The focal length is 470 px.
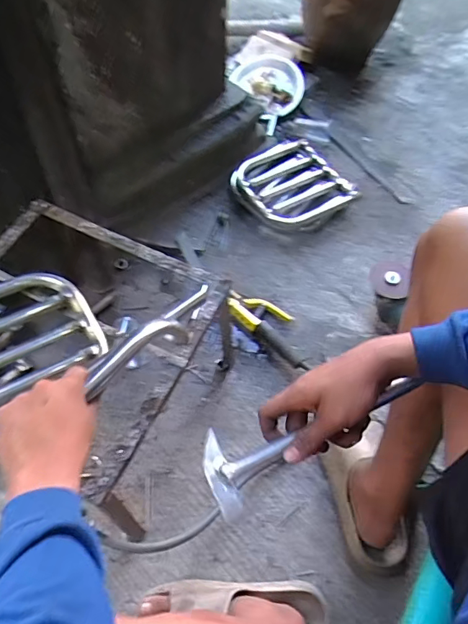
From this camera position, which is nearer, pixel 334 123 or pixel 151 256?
pixel 151 256

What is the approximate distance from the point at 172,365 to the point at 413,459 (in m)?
0.380

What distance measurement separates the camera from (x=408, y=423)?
2.197 ft

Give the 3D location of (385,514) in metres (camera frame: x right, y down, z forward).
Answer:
(0.234, 0.314, 0.720)

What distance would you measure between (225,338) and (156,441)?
0.256 m

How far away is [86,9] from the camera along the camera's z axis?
2.525 ft

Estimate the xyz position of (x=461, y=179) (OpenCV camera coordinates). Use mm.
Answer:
(623, -363, 1274)

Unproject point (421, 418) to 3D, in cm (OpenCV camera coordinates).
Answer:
(26.7, 15.2, 66.4)

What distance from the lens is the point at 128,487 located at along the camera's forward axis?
85.8cm

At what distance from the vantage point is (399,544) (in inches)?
29.96

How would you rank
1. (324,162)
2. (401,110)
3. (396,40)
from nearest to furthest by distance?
(324,162), (401,110), (396,40)

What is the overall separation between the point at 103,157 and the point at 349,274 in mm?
607

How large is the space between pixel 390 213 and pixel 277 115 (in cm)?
43.8

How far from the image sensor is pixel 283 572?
0.794 m

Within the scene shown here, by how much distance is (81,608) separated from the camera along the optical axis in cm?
29.1

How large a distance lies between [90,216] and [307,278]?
49.8cm

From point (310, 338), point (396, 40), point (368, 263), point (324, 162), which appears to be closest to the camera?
point (310, 338)

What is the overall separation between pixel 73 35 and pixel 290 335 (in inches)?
27.24

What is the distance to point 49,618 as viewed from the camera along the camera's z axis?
10.79 inches

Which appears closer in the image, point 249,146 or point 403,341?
point 403,341

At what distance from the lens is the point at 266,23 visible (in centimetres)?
154.4

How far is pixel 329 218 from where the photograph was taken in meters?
1.142

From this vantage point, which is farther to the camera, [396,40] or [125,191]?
[396,40]
